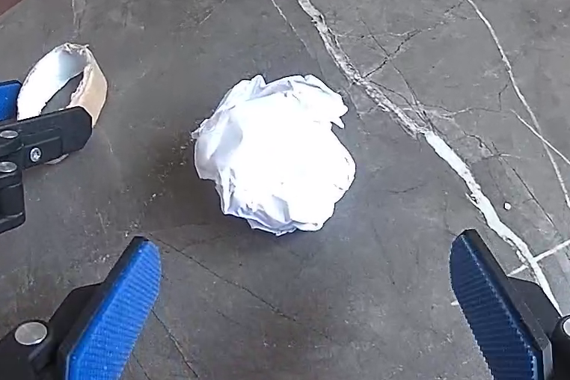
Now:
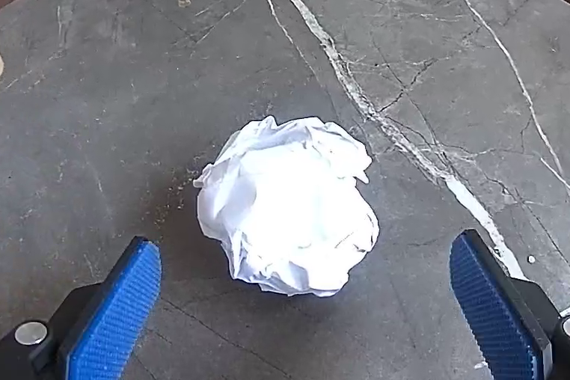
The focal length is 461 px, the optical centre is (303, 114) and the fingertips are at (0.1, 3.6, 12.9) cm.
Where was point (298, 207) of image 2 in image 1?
[281, 148]
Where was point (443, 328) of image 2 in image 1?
[420, 267]
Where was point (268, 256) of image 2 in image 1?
[253, 191]
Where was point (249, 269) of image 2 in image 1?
[237, 203]
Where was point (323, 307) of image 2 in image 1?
[308, 246]
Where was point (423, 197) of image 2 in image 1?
[402, 150]
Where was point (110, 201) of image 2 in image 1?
[119, 161]
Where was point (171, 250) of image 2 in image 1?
[172, 199]
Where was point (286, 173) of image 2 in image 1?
[269, 118]
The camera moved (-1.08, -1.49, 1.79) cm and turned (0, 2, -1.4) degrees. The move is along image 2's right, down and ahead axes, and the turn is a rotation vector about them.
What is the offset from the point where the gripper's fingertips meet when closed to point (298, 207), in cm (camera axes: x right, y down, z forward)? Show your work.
In image 1: (281, 148)
Lens distortion: small
Corrected for the turn = (281, 148) rotated by (0, -2, 1.4) degrees = (264, 147)
Disparity in y = 147 - 207 = -60 px
Pixels from centre = 147 - 114 = 33 px
Depth = (focal length × move down - pixels from centre × move ahead) / disparity = (461 × (-1.49) - 33 × 1.79) / (-60) = (-686.89 - 59.07) / (-60) = -745.96 / (-60) = 12.4 cm
Right of the camera = (x - centre x) × depth / focal length = (298 - 303) × 12.4 / 461 = -0.1 cm
Down from the camera = (y - centre y) × depth / focal length = (207 - 114) × 12.4 / 461 = 2.5 cm
From the fingertips = (right, down, depth) - fingertips = (-0.1, 2.5, 12.4) - (0.1, 3.6, 12.9) = (-0.2, -1.1, -0.5) cm
If I closed now, would that point be between the fingertips? maybe
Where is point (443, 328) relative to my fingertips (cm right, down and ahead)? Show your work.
In image 1: (420, 267)
Lens distortion: too large to triangulate
Estimated depth ≈ 12.8 cm
Right of the camera ≈ 4.4 cm
Down from the camera ≈ 6.7 cm
From the fingertips = (right, down, depth) - fingertips = (4.4, 6.7, 12.8) - (0.1, 3.6, 12.9) = (4.3, 3.1, -0.1) cm
If I closed now, would that point be between the fingertips? no
